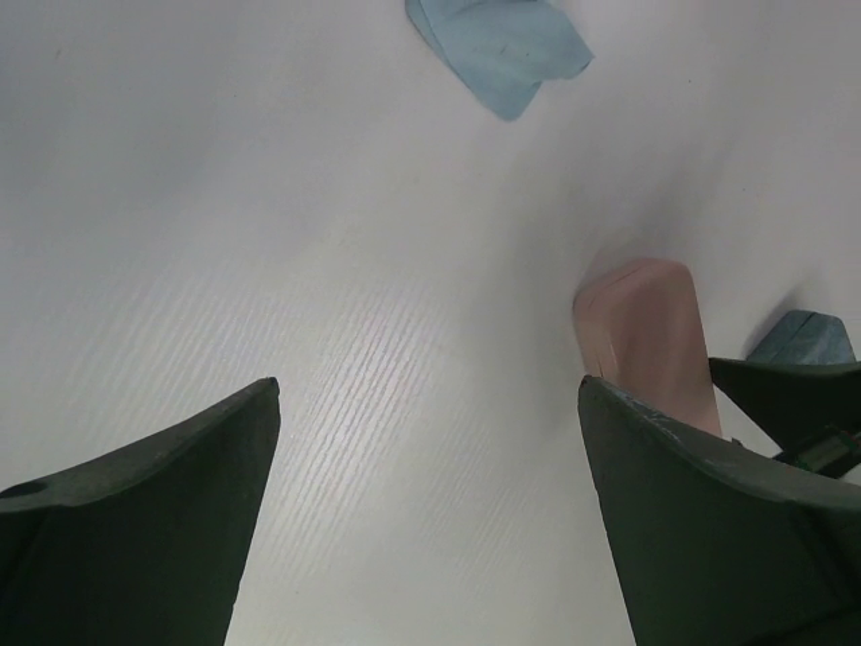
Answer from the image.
> So how far away from us is the light blue cloth at x=503, y=46 in this picture? Roughly is fine. Spell it out.
Twenty-five centimetres.
> To grab the light blue cloth at x=503, y=46, do I steer left or right?
Right.
